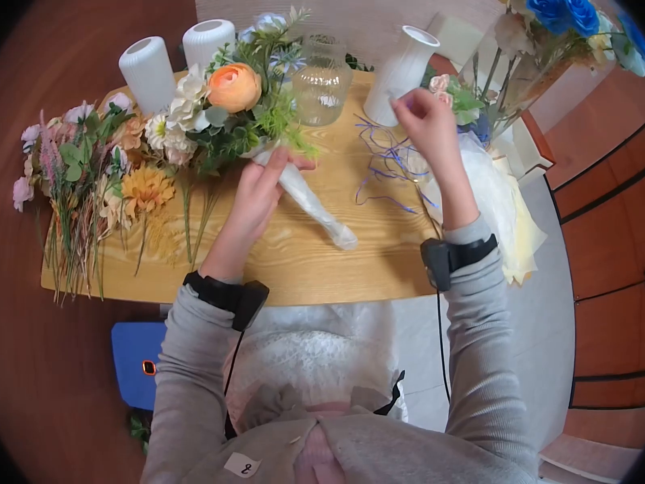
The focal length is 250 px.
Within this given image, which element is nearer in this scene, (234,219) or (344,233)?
(234,219)

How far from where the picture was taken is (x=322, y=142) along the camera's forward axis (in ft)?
1.508

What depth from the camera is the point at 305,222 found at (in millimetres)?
400

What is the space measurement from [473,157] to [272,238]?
18.08 inches

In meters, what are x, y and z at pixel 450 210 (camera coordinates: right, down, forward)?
(0.157, -0.039, 0.275)

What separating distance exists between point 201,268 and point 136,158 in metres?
0.280

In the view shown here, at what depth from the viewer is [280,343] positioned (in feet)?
1.619

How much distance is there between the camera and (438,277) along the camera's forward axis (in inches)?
11.63

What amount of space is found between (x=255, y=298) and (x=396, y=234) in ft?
0.854

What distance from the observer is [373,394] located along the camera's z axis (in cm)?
40.9

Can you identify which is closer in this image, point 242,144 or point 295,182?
point 242,144

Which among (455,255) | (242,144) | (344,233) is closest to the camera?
(242,144)

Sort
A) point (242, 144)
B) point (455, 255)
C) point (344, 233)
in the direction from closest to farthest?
1. point (242, 144)
2. point (455, 255)
3. point (344, 233)

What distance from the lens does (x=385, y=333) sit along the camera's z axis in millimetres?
522

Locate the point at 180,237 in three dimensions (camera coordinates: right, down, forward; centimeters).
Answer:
(-23.4, -0.7, 36.0)

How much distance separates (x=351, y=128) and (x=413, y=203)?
0.679 ft

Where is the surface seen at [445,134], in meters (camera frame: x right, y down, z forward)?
(0.148, -0.131, 0.253)

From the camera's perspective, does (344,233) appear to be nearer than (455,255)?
No

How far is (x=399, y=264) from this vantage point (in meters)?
0.409

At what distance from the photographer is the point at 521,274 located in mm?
446

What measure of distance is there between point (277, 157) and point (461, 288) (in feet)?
0.929

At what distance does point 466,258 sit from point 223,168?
0.395 meters

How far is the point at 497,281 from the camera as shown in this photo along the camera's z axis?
25.5 centimetres
